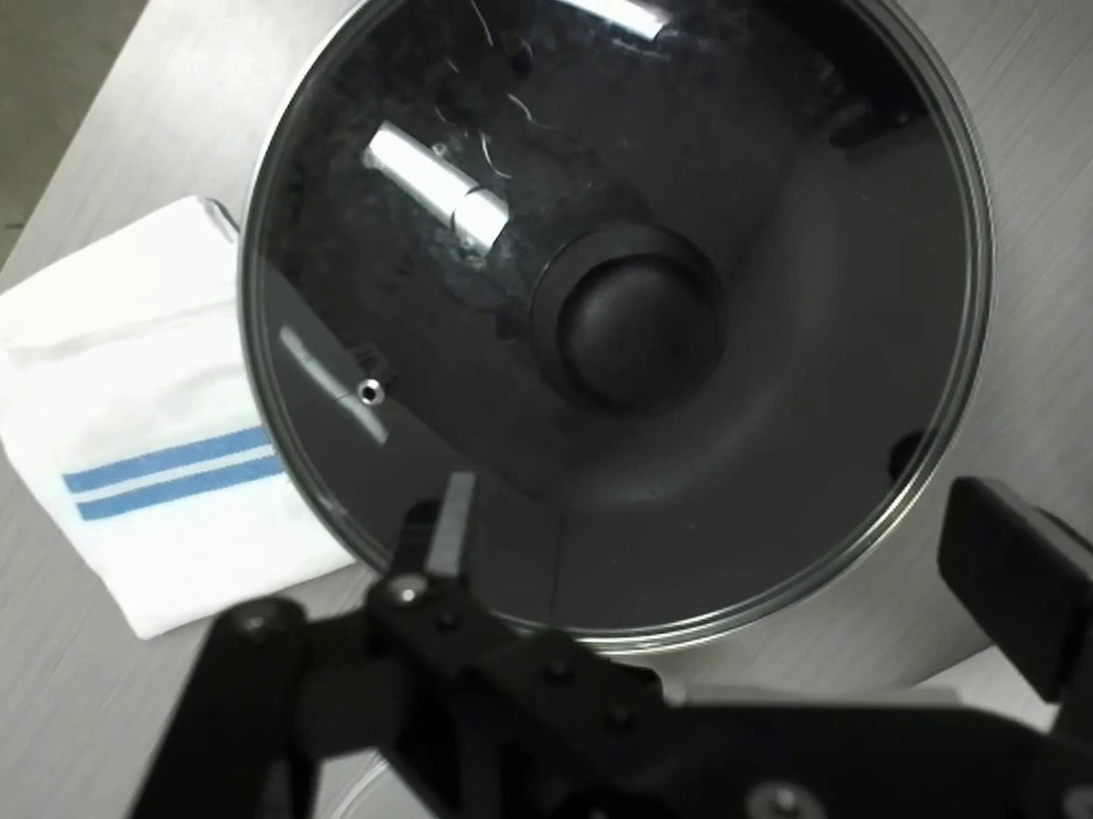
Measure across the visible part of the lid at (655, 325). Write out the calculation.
Real size ~ 23.9 cm
Endpoints: (245, 325), (983, 325)
Size in pixels = 983 - 245 = 738 px
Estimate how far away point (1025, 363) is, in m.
0.387
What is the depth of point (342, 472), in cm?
29.4
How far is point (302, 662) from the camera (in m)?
0.101
